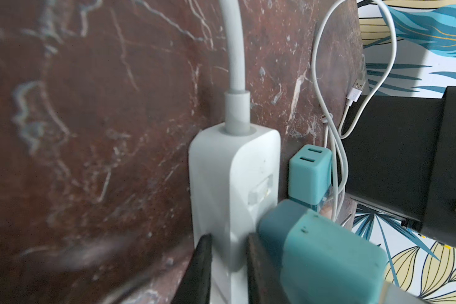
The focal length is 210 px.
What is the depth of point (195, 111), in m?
0.09
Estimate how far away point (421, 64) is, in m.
0.40
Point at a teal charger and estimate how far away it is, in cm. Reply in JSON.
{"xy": [310, 164], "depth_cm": 16.9}
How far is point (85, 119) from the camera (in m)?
0.06
